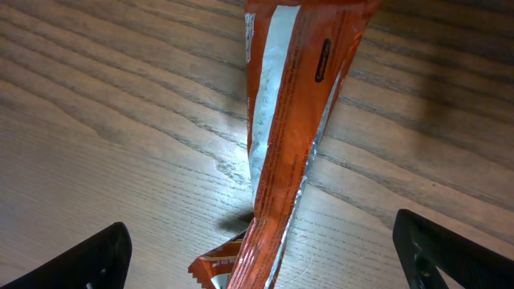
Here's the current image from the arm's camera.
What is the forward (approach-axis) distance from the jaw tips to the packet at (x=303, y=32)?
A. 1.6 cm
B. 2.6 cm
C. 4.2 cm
B.
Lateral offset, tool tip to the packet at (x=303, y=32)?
Right: 1.7 cm
